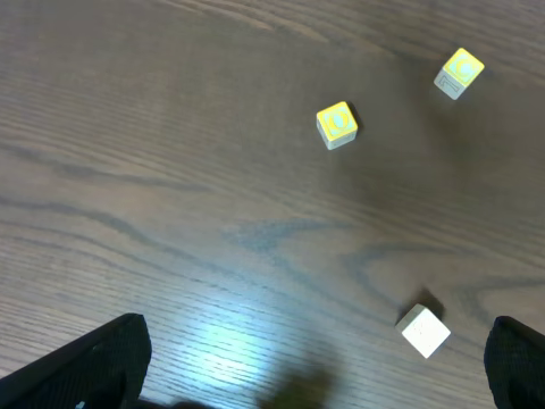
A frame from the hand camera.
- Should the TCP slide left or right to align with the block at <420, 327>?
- I'd say right.
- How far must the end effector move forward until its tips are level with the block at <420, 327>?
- Approximately 0.163 meters.
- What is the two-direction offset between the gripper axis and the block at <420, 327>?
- Move the gripper 0.090 meters right and 0.158 meters down.
